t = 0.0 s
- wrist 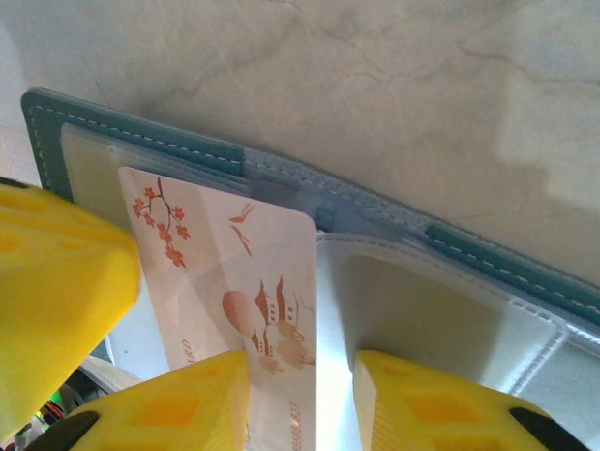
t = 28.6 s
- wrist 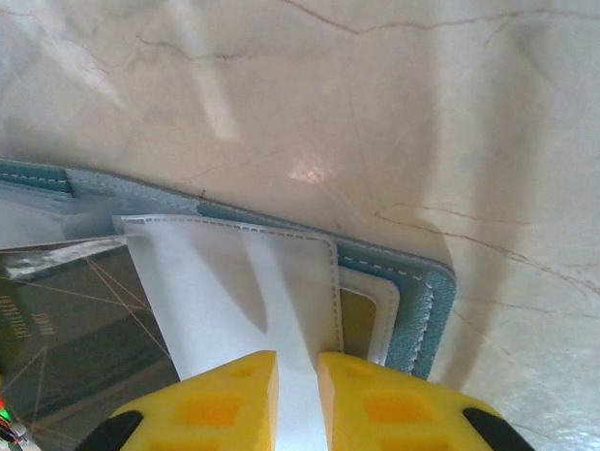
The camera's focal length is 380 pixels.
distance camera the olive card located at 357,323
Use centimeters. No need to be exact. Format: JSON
{"answer_cm": 8}

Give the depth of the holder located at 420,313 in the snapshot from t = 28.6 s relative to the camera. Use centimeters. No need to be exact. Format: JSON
{"answer_cm": 8}

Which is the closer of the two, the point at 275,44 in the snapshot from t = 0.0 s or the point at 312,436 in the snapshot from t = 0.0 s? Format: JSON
{"answer": "point at 275,44 in the snapshot from t = 0.0 s"}

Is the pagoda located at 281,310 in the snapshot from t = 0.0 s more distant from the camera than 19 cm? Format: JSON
{"answer": false}

